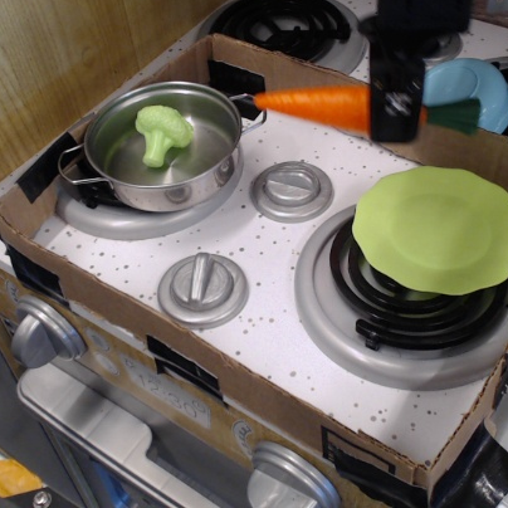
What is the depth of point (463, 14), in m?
0.384
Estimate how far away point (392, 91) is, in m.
0.380
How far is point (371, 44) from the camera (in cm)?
43.2
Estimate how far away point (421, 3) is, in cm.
38.1
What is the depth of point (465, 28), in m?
0.388
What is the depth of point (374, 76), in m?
0.390
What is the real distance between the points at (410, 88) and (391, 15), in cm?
3.9
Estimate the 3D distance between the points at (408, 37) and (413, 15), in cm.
1.2
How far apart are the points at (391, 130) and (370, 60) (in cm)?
4.7
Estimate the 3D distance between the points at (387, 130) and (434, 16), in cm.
6.7
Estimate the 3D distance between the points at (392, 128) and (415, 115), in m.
0.015
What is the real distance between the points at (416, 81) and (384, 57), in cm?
5.3
